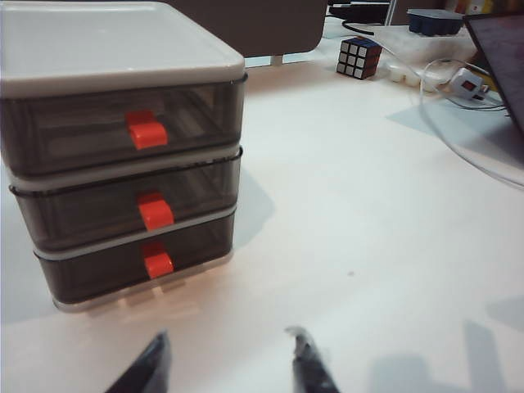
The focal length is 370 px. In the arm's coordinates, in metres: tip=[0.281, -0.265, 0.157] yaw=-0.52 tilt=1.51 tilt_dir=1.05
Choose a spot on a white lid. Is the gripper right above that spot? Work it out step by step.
White lid: pixel (62, 48)
Where the gripper would land: below the picture
Gap right in the picture ≈ -0.113 m
Gap up in the picture ≈ 0.163 m
Picture right, in the arm's axes = (cos(yaw), sin(yaw)) = (cos(-0.52), sin(-0.52)) = (0.868, -0.497)
Picture up, in the arm's axes = (-sin(yaw), cos(yaw)) = (0.497, 0.868)
Move = gap right * picture right + gap up * picture up = -0.113 * (0.868, -0.497) + 0.163 * (0.497, 0.868) = (-0.017, 0.198) m
New position = tip + move = (0.281, -0.265) + (-0.017, 0.198) = (0.264, -0.067) m
Length of the move = sqrt((-0.017)^2 + 0.198^2) = 0.199 m
Lined up (within 0.02 m)? 0.199 >= 0.02, so no
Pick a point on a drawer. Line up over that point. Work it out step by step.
Drawer: pixel (126, 208)
Where the gripper would land: below the picture
Gap right in the picture ≈ -0.079 m
Gap up in the picture ≈ 0.134 m
Picture right, in the arm's axes = (cos(yaw), sin(yaw)) = (cos(-0.52), sin(-0.52)) = (0.868, -0.497)
Picture up, in the arm's axes = (-sin(yaw), cos(yaw)) = (0.497, 0.868)
Move = gap right * picture right + gap up * picture up = -0.079 * (0.868, -0.497) + 0.134 * (0.497, 0.868) = (-0.002, 0.156) m
New position = tip + move = (0.281, -0.265) + (-0.002, 0.156) = (0.279, -0.109) m
Length of the move = sqrt((-0.002)^2 + 0.156^2) = 0.156 m
Lined up before the move (within 0.02 m)? 0.156 >= 0.02, so no
